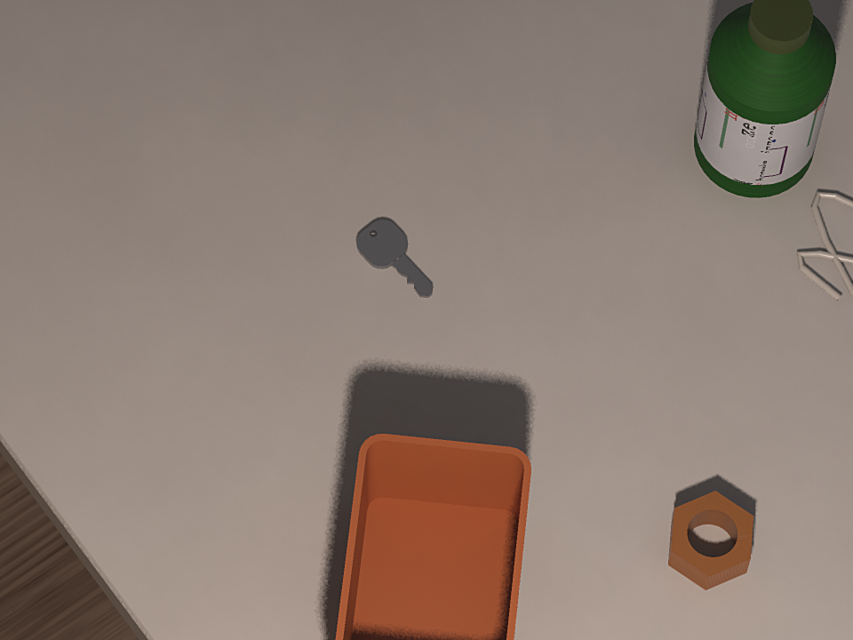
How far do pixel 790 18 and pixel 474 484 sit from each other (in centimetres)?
26.9

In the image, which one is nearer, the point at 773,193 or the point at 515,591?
the point at 515,591

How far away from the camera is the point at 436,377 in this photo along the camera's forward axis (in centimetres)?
168.3

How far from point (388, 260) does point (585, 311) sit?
103 mm

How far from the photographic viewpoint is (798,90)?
1.63m

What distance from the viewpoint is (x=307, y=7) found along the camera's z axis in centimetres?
176.8

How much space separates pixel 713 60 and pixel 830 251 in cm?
12.8

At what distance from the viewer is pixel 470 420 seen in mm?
1673

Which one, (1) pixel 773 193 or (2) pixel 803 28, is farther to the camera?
(1) pixel 773 193

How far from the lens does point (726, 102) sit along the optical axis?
5.414ft

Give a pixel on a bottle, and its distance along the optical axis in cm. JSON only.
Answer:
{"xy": [763, 97], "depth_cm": 163.4}

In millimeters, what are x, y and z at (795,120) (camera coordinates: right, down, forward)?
(181, -98, 1651)

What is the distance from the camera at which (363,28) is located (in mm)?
1763

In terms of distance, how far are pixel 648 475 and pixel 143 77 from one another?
1.109 feet

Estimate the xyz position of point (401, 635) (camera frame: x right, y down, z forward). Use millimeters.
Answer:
(-12, 152, 1624)

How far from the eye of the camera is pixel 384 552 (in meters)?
1.64

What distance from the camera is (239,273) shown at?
170.5 centimetres
